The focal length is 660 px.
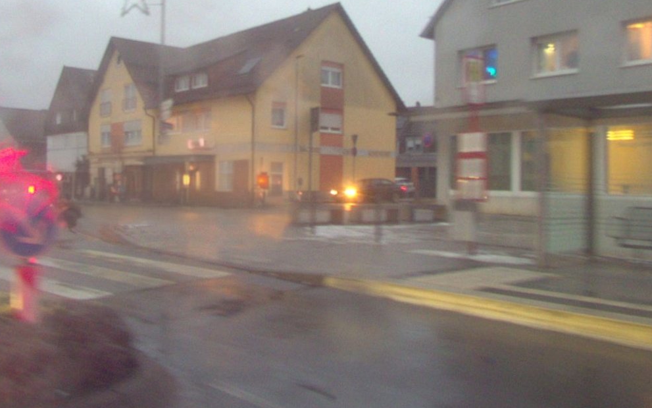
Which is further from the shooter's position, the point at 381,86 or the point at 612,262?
the point at 381,86

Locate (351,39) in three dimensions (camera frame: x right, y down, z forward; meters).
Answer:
(1.59, -10.28, 42.24)

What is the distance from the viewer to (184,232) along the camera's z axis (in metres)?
13.7

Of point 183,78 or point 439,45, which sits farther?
point 183,78

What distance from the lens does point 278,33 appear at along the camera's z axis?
4199cm

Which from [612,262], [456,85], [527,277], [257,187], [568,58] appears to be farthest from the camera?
[257,187]

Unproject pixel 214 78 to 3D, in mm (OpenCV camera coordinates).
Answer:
(-7200, -7855, 41414)

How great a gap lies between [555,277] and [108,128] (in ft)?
155

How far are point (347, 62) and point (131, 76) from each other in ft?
56.5

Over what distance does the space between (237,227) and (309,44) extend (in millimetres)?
26946

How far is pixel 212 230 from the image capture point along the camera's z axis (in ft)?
45.8

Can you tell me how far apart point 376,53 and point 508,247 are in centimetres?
3313

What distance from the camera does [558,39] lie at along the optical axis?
23.7 m

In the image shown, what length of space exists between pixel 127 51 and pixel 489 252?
144 ft

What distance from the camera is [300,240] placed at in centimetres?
1246

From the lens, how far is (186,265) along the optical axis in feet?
31.6

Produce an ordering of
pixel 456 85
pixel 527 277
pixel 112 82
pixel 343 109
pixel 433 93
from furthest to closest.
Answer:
pixel 112 82 → pixel 343 109 → pixel 433 93 → pixel 456 85 → pixel 527 277

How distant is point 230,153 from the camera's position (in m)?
39.0

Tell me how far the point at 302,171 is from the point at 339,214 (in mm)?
22347

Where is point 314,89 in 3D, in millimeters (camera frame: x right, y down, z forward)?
(-748, -6822, 40138)

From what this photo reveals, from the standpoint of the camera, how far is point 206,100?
133 feet

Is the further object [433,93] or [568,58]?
[433,93]

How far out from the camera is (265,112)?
3753cm
